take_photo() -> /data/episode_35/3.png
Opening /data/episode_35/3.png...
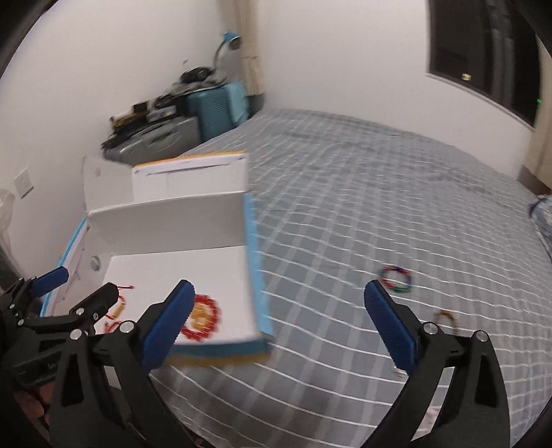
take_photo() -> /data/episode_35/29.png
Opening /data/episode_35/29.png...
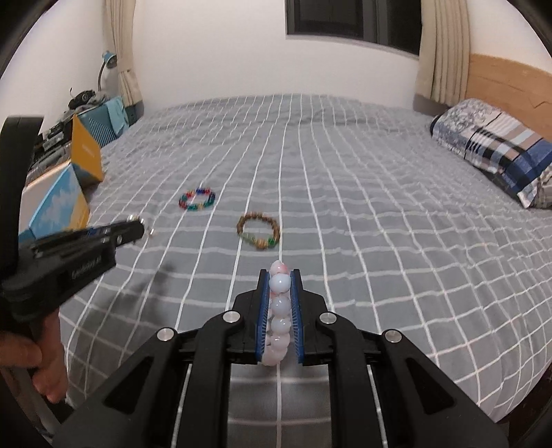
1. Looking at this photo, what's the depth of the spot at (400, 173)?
42.5 centimeters
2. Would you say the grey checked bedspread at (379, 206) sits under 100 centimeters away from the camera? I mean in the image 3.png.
yes
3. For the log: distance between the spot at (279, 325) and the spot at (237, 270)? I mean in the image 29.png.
13.0 centimeters
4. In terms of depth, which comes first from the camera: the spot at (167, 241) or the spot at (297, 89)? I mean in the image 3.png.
the spot at (167, 241)
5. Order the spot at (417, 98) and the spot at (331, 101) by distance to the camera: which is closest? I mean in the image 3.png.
the spot at (417, 98)
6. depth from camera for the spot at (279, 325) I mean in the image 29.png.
10.6 centimeters
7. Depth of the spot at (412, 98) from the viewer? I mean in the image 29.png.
93.7 centimeters
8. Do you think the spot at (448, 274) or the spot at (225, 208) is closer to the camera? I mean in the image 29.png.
the spot at (448, 274)
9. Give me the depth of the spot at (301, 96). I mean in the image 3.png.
109.5 centimeters
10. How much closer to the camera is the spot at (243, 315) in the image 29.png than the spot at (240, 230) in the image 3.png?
30.7 centimeters
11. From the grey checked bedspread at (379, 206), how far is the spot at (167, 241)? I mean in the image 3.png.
52.0 centimeters
